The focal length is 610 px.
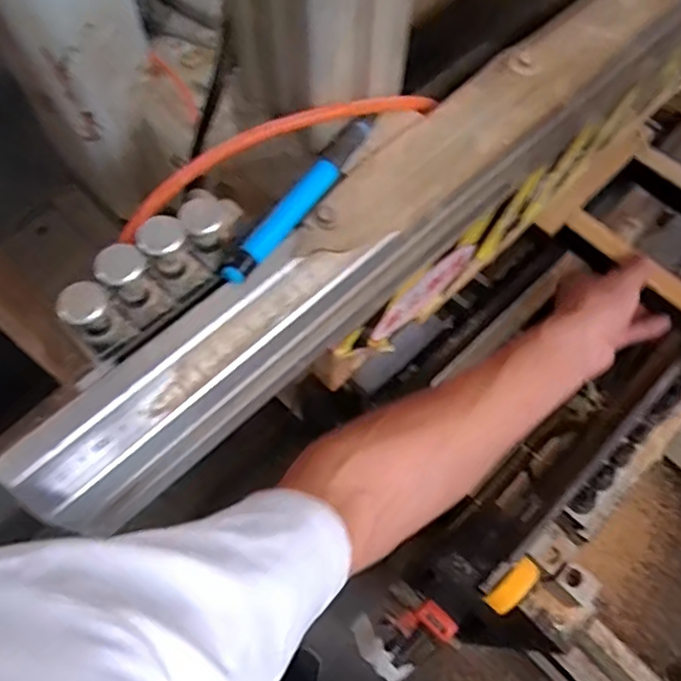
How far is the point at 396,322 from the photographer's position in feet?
1.418

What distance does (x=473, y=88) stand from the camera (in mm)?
339

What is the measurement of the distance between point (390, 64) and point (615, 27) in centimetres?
16.0

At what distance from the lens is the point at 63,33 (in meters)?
0.727

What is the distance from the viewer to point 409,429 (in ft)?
1.347

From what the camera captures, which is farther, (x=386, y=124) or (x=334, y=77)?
(x=386, y=124)

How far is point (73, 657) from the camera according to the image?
7.16 inches

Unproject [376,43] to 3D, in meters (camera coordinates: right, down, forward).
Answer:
(0.017, -0.141, 0.288)

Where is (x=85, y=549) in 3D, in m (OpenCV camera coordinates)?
(-0.095, 0.078, 0.227)

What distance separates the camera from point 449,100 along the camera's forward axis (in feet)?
1.089

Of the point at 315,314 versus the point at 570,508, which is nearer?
the point at 315,314

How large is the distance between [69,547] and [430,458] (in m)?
0.243

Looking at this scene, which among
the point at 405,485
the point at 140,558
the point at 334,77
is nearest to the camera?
the point at 140,558

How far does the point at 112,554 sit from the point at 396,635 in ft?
3.003

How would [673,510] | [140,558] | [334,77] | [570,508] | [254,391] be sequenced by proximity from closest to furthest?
[140,558]
[334,77]
[254,391]
[570,508]
[673,510]

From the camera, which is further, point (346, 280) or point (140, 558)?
point (346, 280)

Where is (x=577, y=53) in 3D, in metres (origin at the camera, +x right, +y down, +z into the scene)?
(0.140, -0.169, 0.357)

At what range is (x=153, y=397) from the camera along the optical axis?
0.874 feet

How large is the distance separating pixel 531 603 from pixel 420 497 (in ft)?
0.723

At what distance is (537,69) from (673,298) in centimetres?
29.5

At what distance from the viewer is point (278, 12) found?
0.869ft

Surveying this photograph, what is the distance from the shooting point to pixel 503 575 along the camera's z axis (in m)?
0.475

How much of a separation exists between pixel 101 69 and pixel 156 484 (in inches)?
27.35
